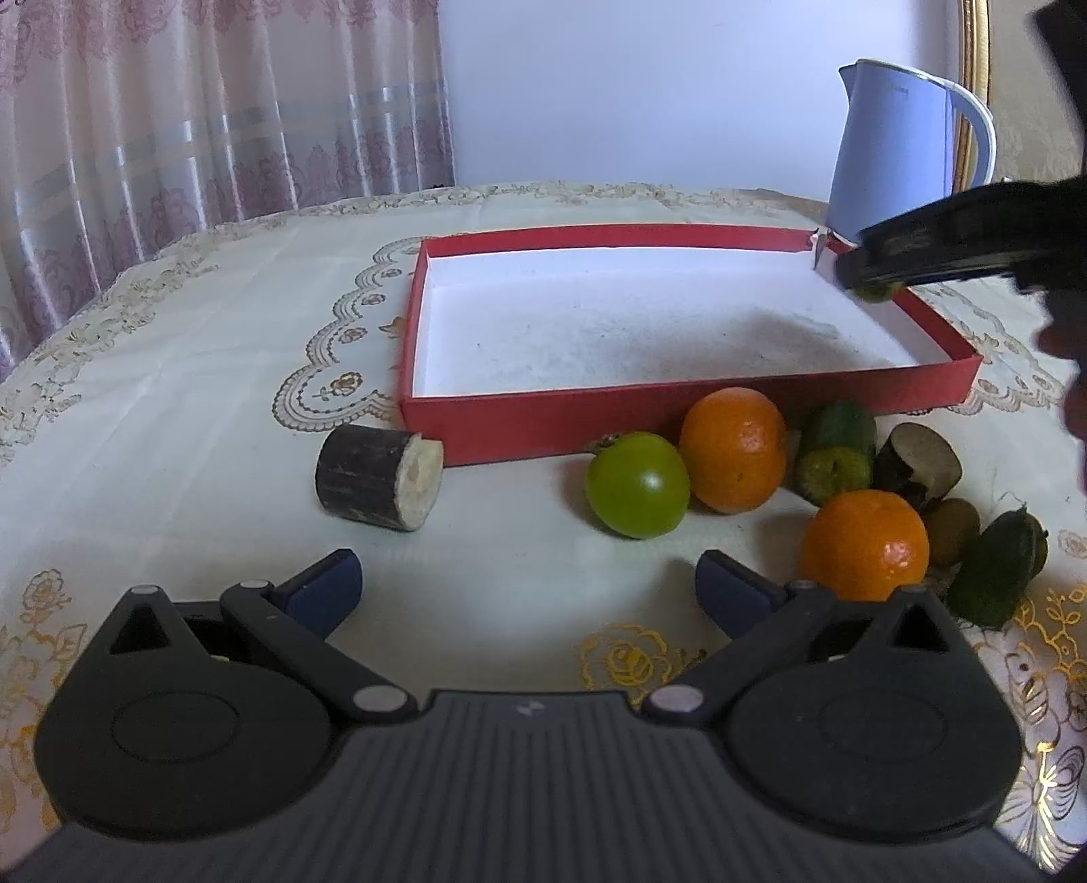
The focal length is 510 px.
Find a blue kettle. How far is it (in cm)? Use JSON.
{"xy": [896, 154], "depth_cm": 37.4}
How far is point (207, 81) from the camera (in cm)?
59.6
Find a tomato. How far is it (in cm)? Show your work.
Location: (636, 482)
Endpoints: (621, 436), (654, 536)
Apparent span = sqrt((654 - 621)^2 + (536 - 436)^2) = 105 px
Actual span ≈ 3.4 cm
Distance = focal length * actual span / apparent span = 510 * 3.4 / 105 = 16.5 cm
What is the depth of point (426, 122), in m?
1.13
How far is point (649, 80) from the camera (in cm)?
91.1
